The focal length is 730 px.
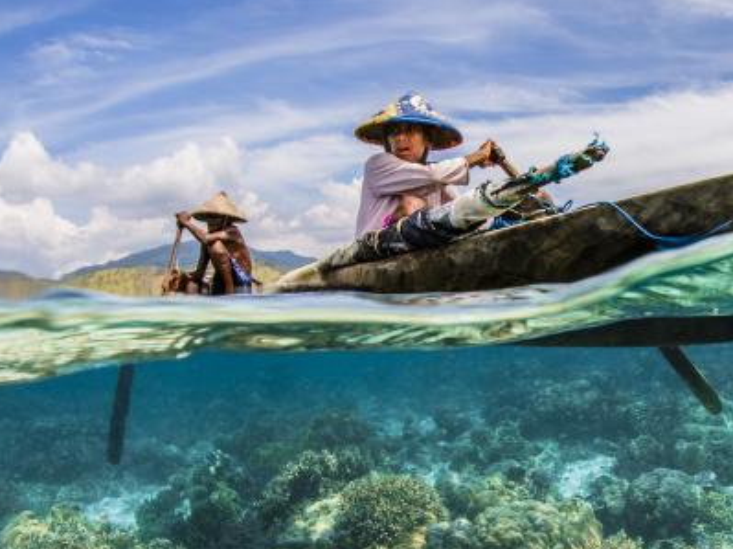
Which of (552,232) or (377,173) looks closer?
(552,232)

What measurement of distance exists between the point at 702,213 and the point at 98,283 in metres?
6.84

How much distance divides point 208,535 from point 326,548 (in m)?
2.89

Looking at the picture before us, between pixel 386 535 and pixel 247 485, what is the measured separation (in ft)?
22.3

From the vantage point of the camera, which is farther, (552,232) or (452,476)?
(452,476)

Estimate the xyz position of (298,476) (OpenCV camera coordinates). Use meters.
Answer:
(-1.41, 4.34, 15.66)

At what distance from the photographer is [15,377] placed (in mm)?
13584

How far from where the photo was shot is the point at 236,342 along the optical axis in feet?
35.8

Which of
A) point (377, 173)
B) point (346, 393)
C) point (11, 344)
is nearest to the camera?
point (377, 173)

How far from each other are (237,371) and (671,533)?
4666 centimetres

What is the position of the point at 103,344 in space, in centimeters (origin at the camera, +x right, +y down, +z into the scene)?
(-351, 99, 1056)

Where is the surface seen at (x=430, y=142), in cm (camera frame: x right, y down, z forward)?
(63, -124, 697)

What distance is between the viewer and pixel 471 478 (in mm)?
16841

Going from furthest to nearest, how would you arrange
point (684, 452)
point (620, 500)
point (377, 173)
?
point (684, 452) > point (620, 500) > point (377, 173)

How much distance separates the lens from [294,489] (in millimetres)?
15550

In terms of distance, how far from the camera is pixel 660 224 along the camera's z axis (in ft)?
17.4

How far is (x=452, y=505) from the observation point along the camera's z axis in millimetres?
14052

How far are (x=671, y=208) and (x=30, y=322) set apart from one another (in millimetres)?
7698

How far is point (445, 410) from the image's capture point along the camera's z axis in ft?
79.1

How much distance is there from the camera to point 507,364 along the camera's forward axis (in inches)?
1279

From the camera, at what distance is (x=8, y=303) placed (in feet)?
29.0

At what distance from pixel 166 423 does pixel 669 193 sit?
31.3 m
